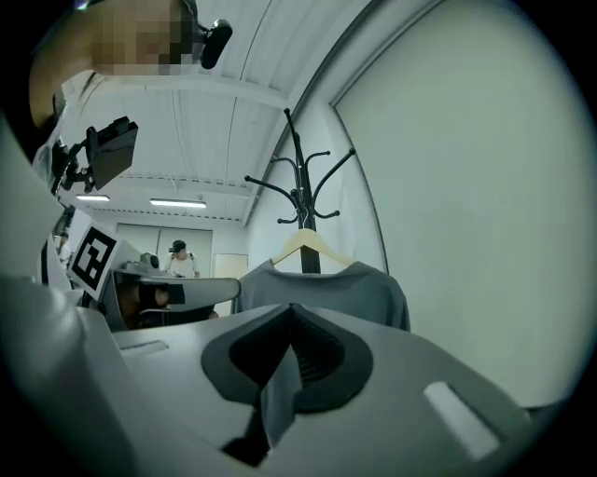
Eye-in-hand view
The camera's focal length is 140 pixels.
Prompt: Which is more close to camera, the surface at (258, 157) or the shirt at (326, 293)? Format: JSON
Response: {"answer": "shirt at (326, 293)"}

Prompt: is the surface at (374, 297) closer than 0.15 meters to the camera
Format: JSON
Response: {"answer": false}

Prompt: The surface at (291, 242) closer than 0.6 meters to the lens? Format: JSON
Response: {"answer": true}

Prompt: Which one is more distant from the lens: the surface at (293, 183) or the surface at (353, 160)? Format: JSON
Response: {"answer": "surface at (293, 183)"}

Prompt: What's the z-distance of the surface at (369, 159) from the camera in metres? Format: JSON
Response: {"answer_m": 0.733}

